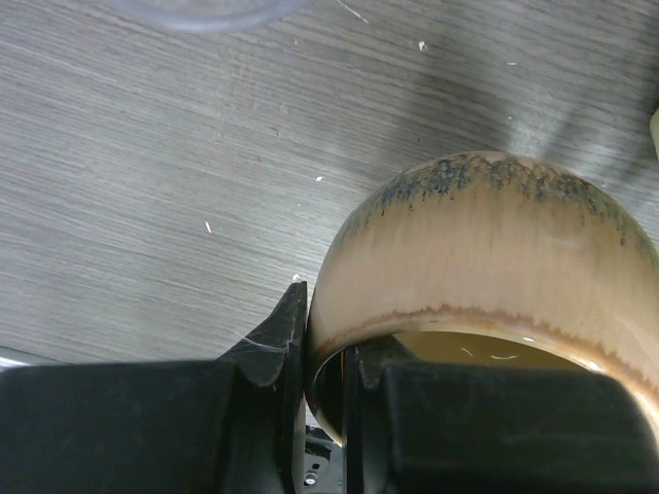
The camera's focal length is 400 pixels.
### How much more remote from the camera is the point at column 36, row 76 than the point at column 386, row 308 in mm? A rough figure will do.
My estimate is 97mm.

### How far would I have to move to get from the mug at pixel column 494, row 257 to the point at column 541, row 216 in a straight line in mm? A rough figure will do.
Roughly 15mm.

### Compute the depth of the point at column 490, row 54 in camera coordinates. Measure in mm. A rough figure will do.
I'd estimate 157mm.

